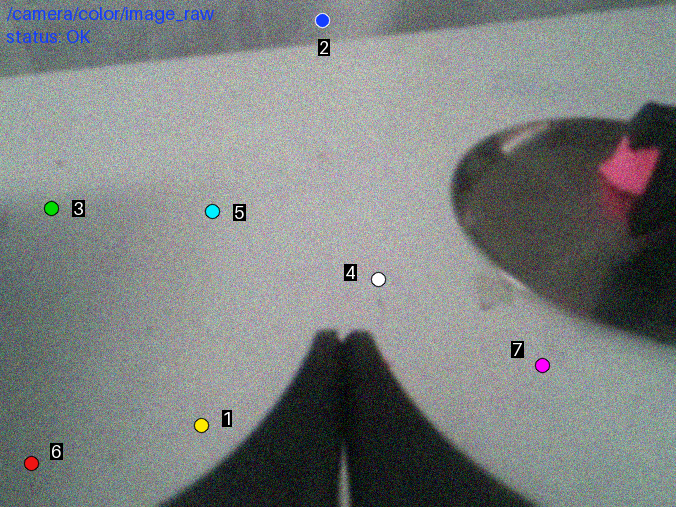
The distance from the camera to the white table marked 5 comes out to 40.5 cm.
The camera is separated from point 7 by 28.0 cm.
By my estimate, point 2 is 71.6 cm from the camera.
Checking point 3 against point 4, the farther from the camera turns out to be point 3.
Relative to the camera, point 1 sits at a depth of 25.6 cm.
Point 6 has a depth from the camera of 24.3 cm.
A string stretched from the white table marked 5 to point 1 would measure 18.7 cm.
